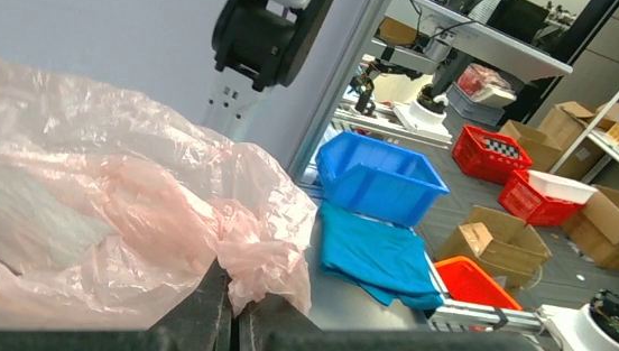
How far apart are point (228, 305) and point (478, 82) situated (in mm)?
4647

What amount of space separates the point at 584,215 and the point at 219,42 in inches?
138.77

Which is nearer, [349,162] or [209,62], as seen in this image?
[209,62]

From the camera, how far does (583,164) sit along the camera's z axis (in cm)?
399.2

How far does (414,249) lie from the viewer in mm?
966

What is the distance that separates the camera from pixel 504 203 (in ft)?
11.211

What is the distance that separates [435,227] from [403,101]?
1408 millimetres

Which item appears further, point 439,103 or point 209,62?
point 439,103

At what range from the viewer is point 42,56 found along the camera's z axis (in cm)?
73.3

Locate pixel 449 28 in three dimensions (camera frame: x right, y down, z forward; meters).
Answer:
(0.259, -0.277, 0.964)

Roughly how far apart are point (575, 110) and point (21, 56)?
4273 millimetres

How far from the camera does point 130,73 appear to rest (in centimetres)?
78.7

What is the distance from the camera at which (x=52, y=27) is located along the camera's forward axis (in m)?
0.712

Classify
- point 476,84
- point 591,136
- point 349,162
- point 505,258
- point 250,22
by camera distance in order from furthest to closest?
point 476,84, point 591,136, point 505,258, point 349,162, point 250,22

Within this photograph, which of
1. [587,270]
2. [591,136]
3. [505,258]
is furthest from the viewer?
[591,136]

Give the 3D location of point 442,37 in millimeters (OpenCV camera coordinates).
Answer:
(256, -270, 997)

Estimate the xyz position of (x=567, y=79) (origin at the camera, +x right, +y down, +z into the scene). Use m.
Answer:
(2.265, -0.848, 4.618)

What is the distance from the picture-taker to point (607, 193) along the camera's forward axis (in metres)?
3.566

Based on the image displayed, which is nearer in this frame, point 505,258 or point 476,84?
point 505,258

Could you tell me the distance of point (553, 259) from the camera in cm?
304.4

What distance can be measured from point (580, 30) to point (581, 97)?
56.6 centimetres

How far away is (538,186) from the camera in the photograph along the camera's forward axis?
3374 millimetres

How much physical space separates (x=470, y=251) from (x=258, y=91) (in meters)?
1.987
